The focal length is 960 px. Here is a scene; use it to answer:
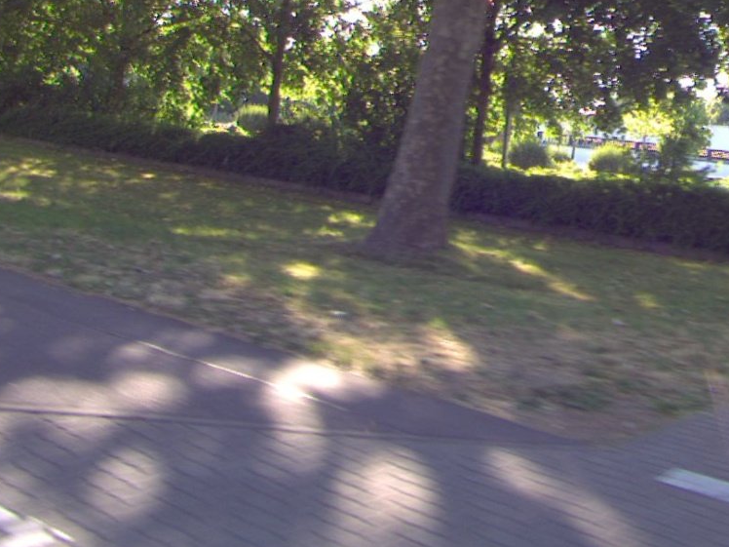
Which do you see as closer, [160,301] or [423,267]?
[160,301]

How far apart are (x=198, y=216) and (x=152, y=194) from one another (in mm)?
3065

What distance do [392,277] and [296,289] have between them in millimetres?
1674

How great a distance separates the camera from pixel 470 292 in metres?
9.45

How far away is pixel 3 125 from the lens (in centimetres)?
3074

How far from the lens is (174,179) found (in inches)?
902

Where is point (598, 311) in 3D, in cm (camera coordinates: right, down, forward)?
(224, 37, 909)

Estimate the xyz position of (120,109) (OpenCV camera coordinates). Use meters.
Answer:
(-7.60, -5.11, 32.69)

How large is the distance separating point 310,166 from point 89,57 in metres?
14.0

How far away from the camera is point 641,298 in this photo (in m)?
10.1

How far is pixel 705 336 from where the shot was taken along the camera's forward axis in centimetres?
801

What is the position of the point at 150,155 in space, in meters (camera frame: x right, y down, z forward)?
(-5.36, -2.98, 26.34)

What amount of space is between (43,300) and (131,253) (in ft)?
7.98

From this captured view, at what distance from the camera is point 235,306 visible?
304 inches

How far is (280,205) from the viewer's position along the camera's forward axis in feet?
61.7

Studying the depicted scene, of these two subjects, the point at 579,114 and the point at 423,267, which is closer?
the point at 423,267

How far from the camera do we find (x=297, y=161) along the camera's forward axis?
2268 cm

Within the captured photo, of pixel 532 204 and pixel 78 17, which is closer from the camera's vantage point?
pixel 532 204

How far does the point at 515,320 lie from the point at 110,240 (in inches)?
194

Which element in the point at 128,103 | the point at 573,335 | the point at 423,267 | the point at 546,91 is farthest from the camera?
the point at 128,103

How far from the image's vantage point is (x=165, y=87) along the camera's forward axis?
29.4 meters

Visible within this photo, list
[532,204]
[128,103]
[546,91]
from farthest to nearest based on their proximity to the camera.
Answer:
[128,103] → [546,91] → [532,204]

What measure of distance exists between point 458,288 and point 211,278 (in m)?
2.41
